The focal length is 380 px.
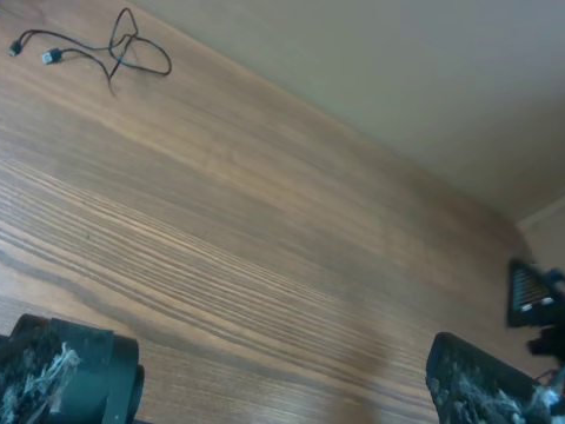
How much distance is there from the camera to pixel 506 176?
105.2 centimetres

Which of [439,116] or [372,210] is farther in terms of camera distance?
[439,116]

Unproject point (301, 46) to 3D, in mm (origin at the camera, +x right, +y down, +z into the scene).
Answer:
(40, -354, 822)

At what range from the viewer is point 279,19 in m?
0.782

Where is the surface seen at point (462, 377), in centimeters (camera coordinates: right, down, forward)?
(3.8, 3.6, 8.5)

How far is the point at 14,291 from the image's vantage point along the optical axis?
0.333m

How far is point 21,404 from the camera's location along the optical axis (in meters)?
0.077

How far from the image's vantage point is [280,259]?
1.801 feet

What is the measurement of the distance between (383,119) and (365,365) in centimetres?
61.8

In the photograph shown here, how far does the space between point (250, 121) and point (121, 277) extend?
16.34 inches

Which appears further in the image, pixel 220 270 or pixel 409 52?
pixel 409 52

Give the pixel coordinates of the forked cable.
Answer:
[127, 44]

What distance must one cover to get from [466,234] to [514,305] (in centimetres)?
52.7

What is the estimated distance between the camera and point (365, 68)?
0.854m

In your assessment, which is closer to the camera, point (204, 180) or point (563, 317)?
point (563, 317)

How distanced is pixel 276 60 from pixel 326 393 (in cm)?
67.7

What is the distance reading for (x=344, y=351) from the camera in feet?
1.687

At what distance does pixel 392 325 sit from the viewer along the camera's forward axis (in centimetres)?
59.7
